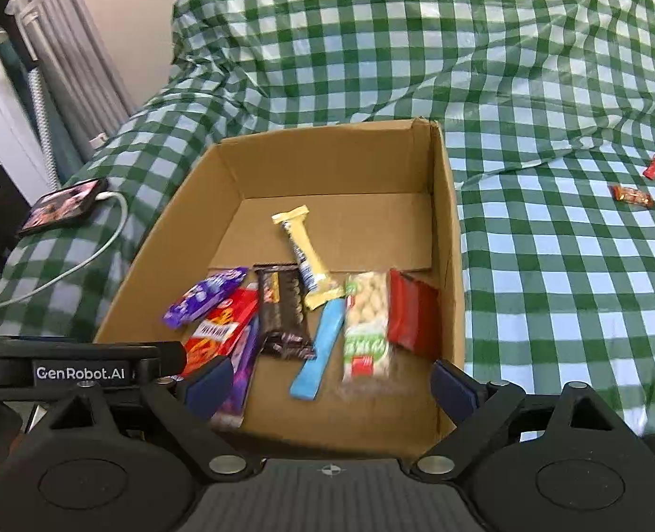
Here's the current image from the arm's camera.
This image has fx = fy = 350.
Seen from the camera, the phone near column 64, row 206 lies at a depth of 34.8 centimetres.
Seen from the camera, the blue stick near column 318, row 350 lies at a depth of 30.9 centimetres.
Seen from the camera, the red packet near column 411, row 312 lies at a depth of 28.9 centimetres.
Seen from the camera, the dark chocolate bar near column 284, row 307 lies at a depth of 32.7 centimetres.
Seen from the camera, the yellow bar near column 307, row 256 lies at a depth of 35.6 centimetres.
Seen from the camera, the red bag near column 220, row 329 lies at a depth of 33.3 centimetres.
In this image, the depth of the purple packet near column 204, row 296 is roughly 33.7 centimetres.
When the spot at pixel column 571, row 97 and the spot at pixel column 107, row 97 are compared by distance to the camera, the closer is the spot at pixel column 571, row 97.
